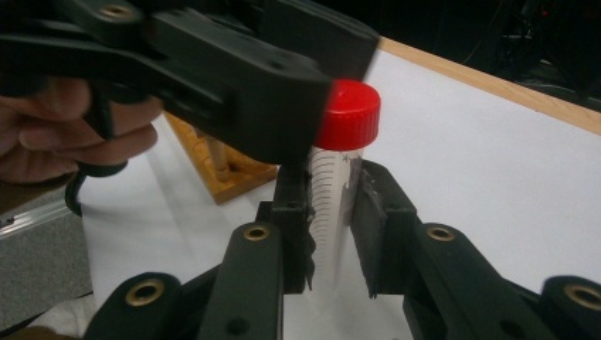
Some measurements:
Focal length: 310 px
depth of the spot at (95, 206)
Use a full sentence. The spot at (95, 206) has a depth from the camera of 29 centimeters.
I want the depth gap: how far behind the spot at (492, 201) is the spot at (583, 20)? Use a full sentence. The front-to-back separation from the spot at (492, 201) back to the spot at (583, 20) is 119 centimeters.
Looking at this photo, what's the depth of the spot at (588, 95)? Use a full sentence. The spot at (588, 95) sits 132 centimeters from the camera.
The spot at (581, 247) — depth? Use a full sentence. The spot at (581, 247) lies at roughly 24 centimeters from the camera.
